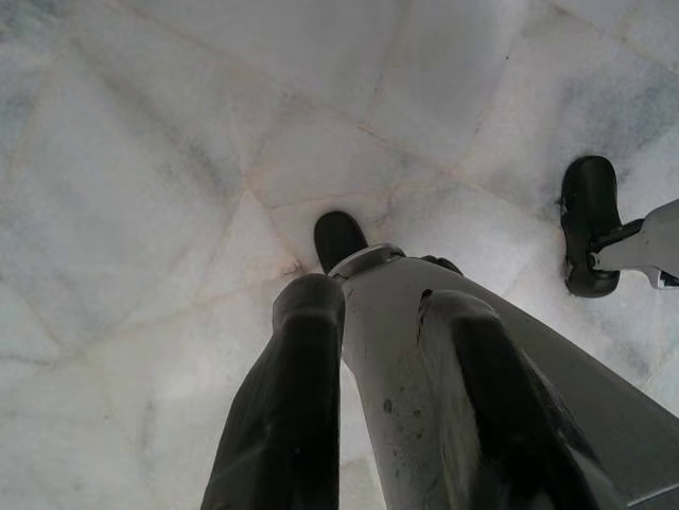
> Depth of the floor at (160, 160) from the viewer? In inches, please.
about 23.4 in
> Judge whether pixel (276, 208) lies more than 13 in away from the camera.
yep
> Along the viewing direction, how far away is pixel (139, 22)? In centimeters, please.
about 56.2 cm
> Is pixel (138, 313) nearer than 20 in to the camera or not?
nope
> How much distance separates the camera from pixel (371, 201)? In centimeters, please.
about 60.3 cm
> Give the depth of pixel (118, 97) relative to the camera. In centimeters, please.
about 57.9 cm
